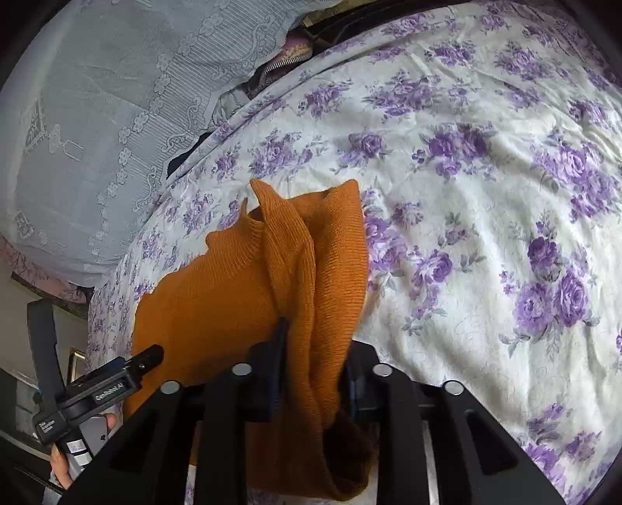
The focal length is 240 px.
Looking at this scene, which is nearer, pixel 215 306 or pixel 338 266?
pixel 338 266

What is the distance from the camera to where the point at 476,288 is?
8.7cm

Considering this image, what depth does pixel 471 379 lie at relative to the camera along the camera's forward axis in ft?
0.234

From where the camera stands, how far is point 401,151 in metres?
0.146

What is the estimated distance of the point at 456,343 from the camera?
0.268 feet

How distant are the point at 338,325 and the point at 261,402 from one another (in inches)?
1.77

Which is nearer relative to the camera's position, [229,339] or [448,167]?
[448,167]

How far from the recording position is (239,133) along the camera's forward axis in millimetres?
286

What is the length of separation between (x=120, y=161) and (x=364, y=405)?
2.290 feet

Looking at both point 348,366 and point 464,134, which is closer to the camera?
point 348,366

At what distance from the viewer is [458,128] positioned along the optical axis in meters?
0.119

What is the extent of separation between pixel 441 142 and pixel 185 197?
1.255 feet

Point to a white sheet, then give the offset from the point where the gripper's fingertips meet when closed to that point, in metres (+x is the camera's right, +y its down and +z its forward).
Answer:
[485,194], offset (0.090, -0.074, -0.030)

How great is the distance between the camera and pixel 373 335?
0.351 feet

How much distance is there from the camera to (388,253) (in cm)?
12.7

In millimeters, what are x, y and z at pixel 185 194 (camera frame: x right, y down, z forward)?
(-221, -122, 361)

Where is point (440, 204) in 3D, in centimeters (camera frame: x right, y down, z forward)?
(7.0, -3.3, 11.6)

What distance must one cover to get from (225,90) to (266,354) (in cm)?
49.3
